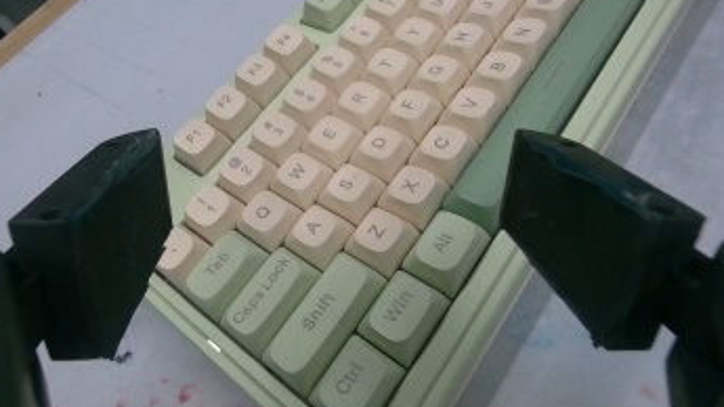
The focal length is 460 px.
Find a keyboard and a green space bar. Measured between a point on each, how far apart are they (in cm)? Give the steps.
Keyboard: pixel (338, 282), depth ≈ 13.6 cm
Green space bar: pixel (552, 93), depth ≈ 15.0 cm
Gap in the image plane ≈ 9.3 cm
Depth gap = 15.0 − 13.6 = 1.4 cm
Distance = √(gap in the image plane² + depth gap²) = √(9.3² + 1.4²) = 9.4 cm
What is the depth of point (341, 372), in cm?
12.3
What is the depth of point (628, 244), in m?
0.071
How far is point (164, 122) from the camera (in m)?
0.251
